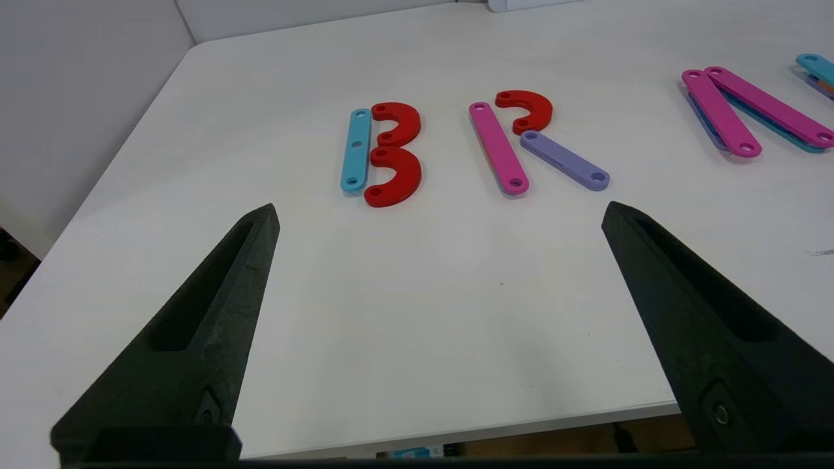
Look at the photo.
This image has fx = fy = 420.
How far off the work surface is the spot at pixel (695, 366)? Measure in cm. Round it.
Around 13 cm.
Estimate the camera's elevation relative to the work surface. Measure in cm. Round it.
Around 22 cm.
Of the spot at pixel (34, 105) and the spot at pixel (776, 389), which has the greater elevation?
The spot at pixel (776, 389).
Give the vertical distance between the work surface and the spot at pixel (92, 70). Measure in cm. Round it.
Around 7 cm.
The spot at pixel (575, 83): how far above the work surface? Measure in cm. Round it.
Around 0 cm.
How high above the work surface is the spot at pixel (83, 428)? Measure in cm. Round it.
Around 16 cm.
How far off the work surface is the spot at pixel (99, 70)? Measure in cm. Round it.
Around 6 cm.
